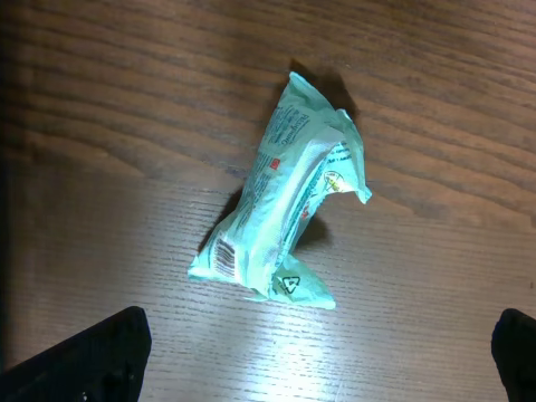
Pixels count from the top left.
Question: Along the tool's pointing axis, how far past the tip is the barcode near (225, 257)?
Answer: Around 8.1 cm

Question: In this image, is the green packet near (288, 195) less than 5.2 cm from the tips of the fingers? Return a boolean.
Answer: False

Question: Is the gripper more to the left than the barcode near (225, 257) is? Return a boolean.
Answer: False

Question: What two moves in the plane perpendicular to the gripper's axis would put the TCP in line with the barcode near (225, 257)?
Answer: 4.7 cm left, 3.4 cm down

